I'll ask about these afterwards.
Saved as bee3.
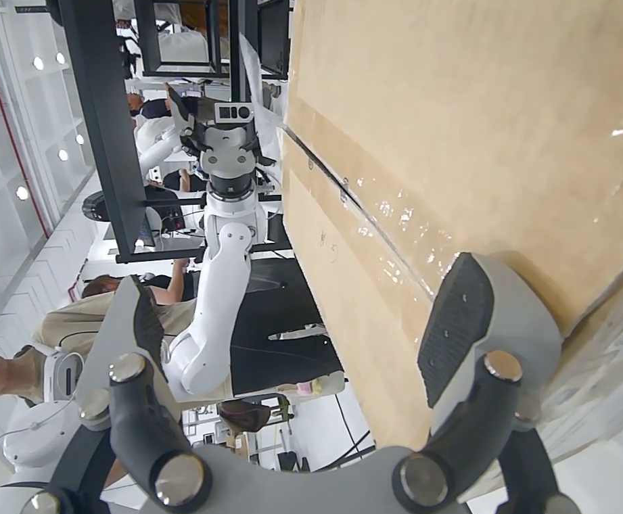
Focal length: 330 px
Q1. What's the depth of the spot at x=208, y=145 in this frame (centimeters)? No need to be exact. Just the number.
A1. 44

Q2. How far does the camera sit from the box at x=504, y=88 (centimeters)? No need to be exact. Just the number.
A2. 9

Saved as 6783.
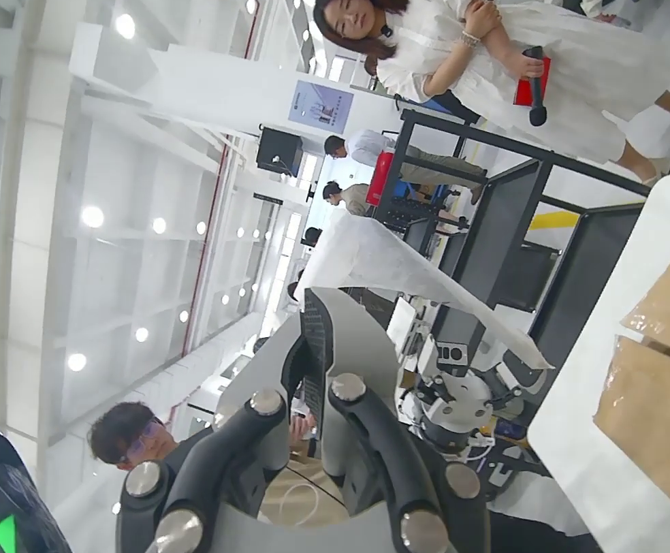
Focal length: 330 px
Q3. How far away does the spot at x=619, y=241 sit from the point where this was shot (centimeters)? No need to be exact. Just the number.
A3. 95

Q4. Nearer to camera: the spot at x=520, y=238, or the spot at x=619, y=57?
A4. spot at x=520, y=238

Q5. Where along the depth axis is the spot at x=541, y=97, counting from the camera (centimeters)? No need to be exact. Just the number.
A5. 108

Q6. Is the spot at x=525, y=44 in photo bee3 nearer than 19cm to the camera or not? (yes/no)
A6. Yes

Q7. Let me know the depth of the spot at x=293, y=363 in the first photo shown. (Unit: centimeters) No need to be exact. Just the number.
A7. 93

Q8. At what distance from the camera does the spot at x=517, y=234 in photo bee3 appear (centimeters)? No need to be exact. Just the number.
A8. 10

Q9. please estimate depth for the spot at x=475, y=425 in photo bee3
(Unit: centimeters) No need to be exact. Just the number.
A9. 6

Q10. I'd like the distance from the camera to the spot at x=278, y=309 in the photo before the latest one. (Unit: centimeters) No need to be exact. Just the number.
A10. 98

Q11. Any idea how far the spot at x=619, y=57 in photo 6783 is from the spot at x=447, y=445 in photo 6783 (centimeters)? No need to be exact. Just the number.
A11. 138

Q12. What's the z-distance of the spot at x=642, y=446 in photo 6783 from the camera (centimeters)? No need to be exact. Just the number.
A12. 32

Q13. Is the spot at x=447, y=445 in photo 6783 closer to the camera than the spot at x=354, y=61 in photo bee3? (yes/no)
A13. No

